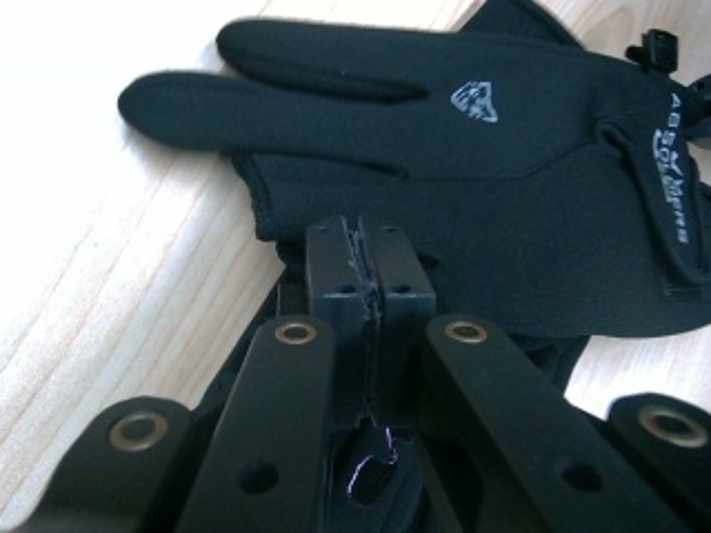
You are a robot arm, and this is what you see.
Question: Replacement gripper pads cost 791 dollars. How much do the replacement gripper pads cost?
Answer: 791 dollars

Question: How far back from the lens is the spot at pixel column 18, row 232? Round it.
Answer: 12 centimeters

Question: Is the glove at column 467, row 167 less than 20 centimeters out from the lens? Answer yes or no.
Answer: yes

Question: is the spot at pixel column 645, row 156 behind the spot at pixel column 69, row 236 depth-wise
Answer yes or no.
Answer: yes

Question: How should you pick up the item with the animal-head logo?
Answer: Pinch a fold of fabric and lift.

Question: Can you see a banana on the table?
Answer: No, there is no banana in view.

Question: How much distance separates the camera from the spot at pixel column 478, row 63? Round it.
Answer: 15 centimeters

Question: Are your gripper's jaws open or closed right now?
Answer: They are closed, with the two jaws pressed together.

